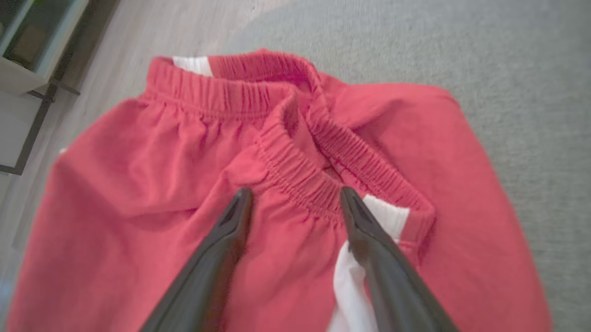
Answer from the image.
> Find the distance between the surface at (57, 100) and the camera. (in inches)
56.4
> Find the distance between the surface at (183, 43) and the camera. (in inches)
39.8
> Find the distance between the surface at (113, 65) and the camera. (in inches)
48.6
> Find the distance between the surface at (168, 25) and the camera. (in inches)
44.2
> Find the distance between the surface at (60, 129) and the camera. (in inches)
50.6
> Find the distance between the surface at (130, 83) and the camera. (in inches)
43.4
